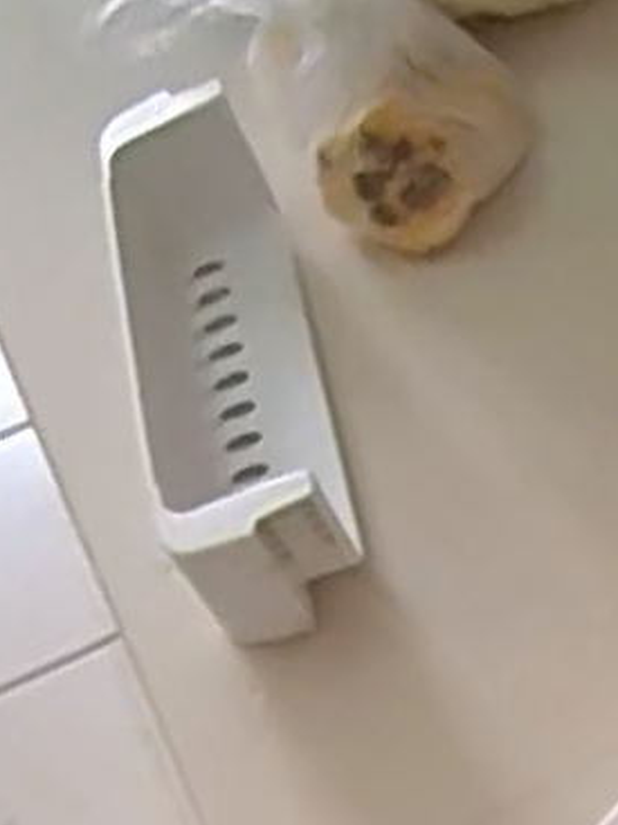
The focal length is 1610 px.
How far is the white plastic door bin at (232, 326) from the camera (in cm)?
75.8
